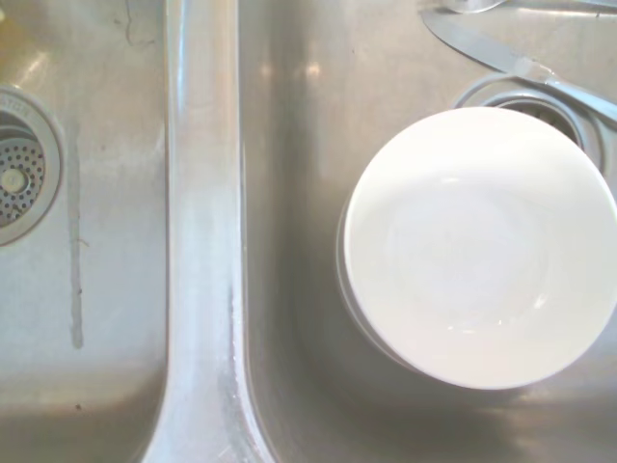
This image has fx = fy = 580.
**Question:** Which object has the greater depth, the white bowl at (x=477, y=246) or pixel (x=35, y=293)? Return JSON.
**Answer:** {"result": "pixel (x=35, y=293)"}

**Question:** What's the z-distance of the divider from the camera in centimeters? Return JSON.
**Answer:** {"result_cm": 22.8}

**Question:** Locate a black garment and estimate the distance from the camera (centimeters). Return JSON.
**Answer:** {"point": null, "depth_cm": null}

